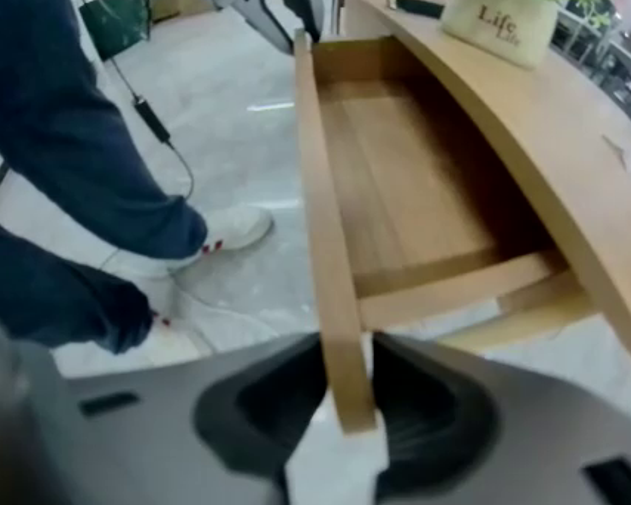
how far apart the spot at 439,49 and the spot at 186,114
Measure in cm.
Roughly 112 centimeters
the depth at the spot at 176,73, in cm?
Roughly 111 centimeters
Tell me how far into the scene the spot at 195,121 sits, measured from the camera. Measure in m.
Roughly 0.82 meters
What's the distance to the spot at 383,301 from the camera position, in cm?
Roughly 12 centimeters
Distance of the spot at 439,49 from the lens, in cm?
Roughly 13 centimeters
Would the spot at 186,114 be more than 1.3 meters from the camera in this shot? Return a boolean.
False
